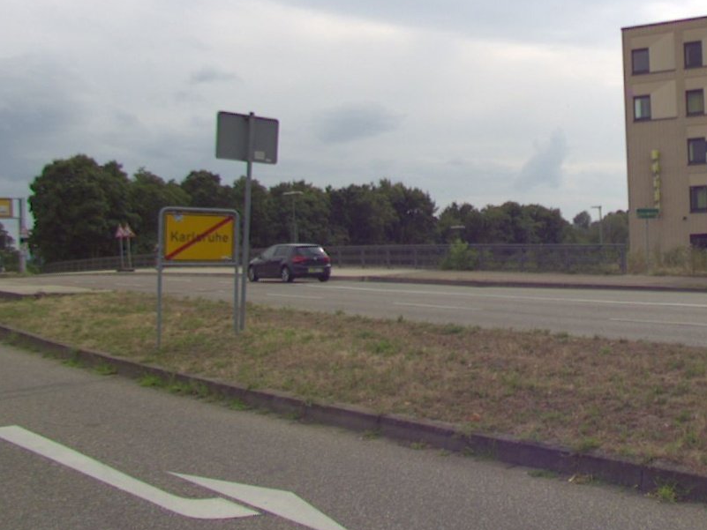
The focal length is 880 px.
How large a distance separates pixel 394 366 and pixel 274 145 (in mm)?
4506

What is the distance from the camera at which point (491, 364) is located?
8.48m

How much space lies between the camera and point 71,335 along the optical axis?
1410cm

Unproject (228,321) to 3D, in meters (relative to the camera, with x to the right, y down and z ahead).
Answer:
(-1.82, 0.83, 14.13)

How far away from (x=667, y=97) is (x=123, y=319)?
41003 millimetres

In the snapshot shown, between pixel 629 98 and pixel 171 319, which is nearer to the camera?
pixel 171 319

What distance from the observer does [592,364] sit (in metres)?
7.96

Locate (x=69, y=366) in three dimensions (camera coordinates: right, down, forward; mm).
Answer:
(-3511, 1243, 12309)

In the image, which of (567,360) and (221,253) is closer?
(567,360)

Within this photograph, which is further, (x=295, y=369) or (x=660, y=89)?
(x=660, y=89)

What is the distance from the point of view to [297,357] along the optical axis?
33.3 feet

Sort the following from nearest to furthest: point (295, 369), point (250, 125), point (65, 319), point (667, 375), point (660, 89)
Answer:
point (667, 375)
point (295, 369)
point (250, 125)
point (65, 319)
point (660, 89)

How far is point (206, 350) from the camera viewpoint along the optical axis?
449 inches

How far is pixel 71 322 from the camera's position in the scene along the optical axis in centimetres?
1621

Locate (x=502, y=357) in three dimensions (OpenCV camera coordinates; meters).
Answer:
(1.50, 0.91, 8.77)

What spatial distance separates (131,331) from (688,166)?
137 ft

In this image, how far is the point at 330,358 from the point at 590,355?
299 cm

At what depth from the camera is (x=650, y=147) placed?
4953cm

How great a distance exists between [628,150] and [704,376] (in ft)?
150

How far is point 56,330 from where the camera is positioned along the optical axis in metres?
15.2

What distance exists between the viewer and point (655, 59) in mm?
49281

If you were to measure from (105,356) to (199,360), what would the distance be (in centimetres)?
164

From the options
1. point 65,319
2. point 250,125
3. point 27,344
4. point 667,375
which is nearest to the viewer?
point 667,375
